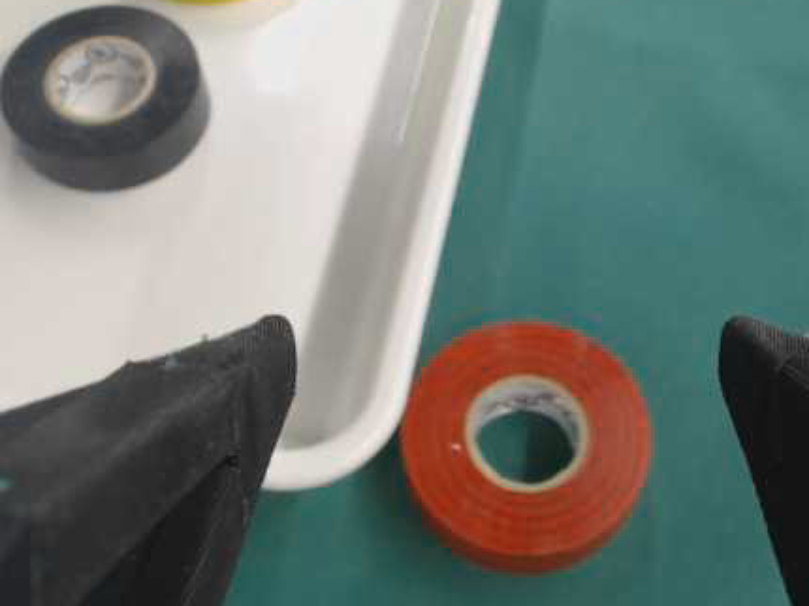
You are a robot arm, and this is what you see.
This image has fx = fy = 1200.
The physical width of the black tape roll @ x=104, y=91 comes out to 65 millimetres.
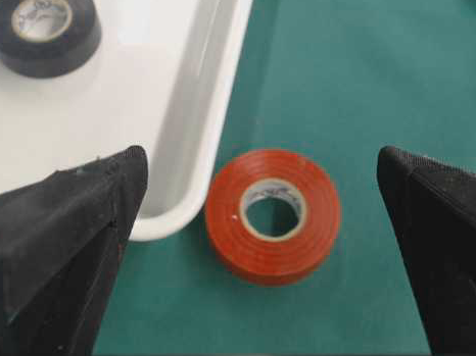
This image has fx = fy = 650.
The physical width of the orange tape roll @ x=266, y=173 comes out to 73 millimetres.
